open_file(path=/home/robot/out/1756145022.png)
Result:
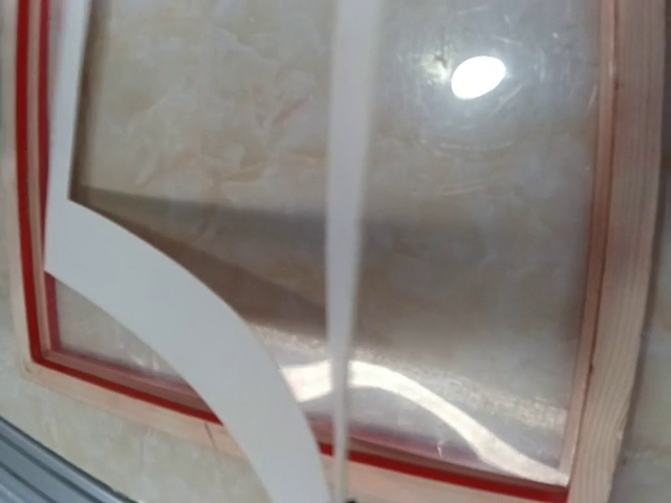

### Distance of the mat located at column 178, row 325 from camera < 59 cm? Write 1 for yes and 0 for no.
1

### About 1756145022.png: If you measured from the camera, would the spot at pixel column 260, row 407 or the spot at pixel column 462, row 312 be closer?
the spot at pixel column 462, row 312

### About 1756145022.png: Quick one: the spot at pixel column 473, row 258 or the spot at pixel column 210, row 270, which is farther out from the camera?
the spot at pixel column 210, row 270

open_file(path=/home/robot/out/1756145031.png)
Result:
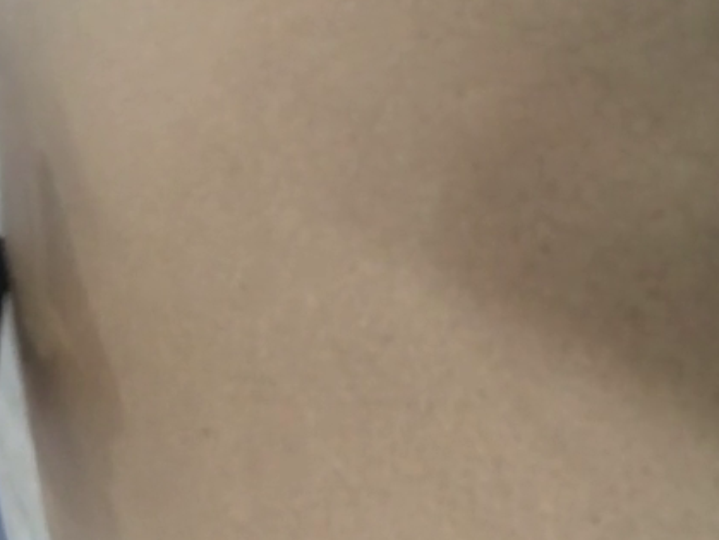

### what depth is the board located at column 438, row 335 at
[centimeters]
13.8 cm

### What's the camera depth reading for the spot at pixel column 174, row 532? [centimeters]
24.2 cm

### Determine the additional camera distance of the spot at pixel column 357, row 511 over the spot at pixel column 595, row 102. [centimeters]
6.0 cm

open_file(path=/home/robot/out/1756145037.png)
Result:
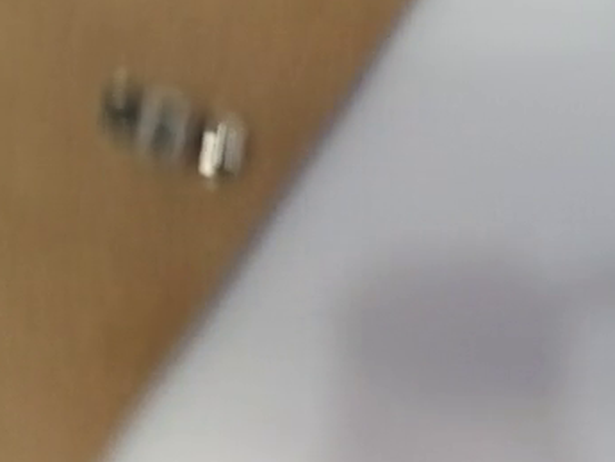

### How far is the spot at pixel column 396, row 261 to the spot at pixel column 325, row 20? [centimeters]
4.2 cm

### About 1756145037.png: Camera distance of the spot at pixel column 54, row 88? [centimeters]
14.0 cm

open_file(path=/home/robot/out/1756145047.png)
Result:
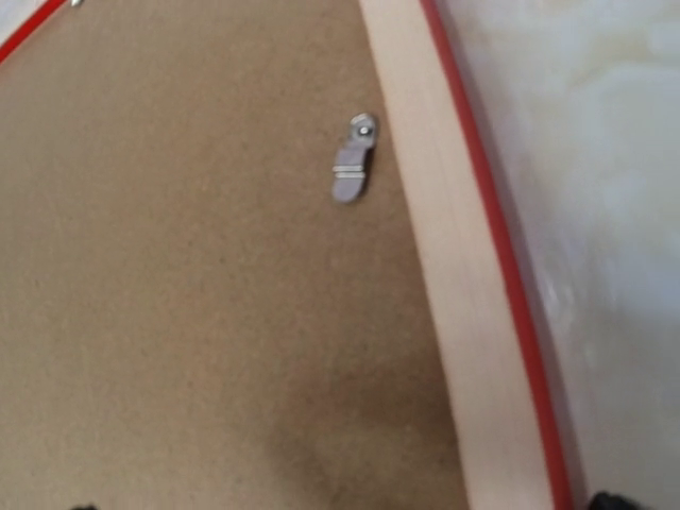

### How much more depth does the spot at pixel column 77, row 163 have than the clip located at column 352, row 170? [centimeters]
7.2 cm

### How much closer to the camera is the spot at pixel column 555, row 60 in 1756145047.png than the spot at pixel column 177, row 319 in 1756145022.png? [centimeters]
14.6 cm

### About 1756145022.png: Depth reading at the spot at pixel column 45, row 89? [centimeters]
29.4 cm

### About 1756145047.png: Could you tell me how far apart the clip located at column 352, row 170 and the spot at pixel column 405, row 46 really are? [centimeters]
3.7 cm

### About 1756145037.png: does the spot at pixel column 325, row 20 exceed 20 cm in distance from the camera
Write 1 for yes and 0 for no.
0

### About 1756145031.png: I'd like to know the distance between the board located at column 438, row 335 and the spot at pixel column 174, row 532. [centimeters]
13.9 cm

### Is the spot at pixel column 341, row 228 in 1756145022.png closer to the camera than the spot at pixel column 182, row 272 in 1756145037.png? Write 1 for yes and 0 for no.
0

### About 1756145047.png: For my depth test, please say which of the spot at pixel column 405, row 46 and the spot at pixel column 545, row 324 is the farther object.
the spot at pixel column 405, row 46

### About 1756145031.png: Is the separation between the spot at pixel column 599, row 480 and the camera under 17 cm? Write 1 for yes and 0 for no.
1

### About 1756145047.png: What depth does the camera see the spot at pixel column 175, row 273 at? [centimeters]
17.0 cm

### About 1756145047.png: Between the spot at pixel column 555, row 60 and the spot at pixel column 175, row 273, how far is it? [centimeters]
12.6 cm

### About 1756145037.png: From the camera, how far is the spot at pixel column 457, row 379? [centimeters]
15.4 cm

